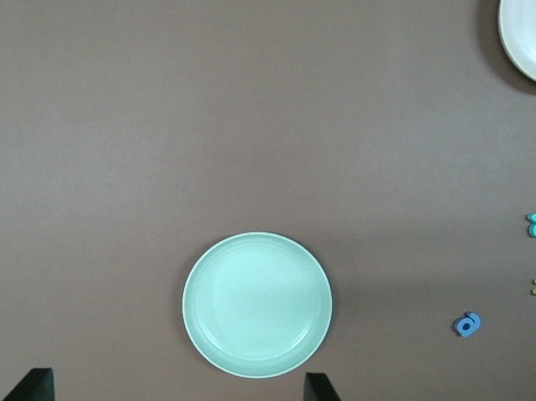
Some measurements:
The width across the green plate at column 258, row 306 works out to 8 inches.
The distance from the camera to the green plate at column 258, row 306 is 23 inches.
